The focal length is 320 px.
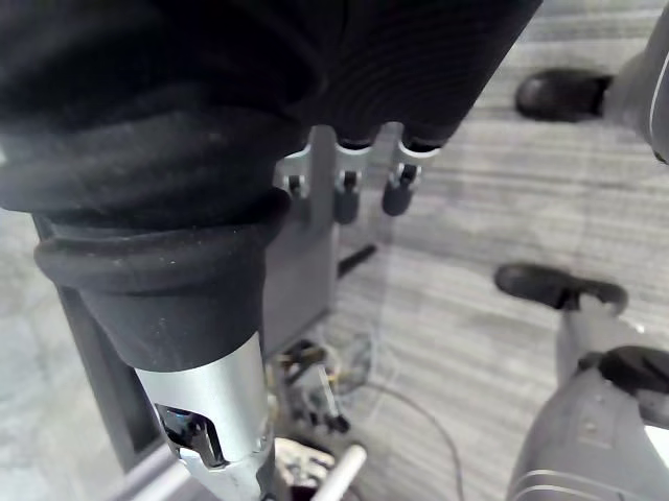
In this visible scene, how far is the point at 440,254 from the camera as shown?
2.154ft

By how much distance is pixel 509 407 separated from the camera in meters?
0.682

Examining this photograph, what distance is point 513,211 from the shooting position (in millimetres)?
555

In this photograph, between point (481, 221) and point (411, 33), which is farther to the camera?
point (481, 221)

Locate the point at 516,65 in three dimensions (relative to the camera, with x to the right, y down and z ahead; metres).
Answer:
(0.302, -0.304, 0.484)

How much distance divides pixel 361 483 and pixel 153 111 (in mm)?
1328

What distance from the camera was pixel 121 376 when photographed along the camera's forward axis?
0.898 feet

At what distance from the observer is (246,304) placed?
67 mm

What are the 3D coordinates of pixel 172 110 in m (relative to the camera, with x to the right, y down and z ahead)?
(-0.021, -0.021, 0.044)

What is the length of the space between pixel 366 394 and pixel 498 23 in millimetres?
962

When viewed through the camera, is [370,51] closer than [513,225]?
Yes

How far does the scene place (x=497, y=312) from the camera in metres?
0.632

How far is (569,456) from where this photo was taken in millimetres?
216

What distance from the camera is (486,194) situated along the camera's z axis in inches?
22.49

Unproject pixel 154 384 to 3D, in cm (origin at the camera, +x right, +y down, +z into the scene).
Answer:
(-3.6, 2.7, 6.7)

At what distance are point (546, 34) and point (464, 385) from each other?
2.228ft

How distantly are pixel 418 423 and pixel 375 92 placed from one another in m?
0.927

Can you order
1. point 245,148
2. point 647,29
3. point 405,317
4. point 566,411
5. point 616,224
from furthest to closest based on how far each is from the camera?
point 405,317 > point 616,224 > point 647,29 > point 566,411 > point 245,148

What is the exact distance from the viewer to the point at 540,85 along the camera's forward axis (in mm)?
477

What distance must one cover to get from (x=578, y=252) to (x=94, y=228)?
26.14 inches

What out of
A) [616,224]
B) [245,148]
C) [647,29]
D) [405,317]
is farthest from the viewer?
[405,317]

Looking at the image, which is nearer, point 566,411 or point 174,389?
point 174,389

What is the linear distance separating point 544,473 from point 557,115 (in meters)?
0.503
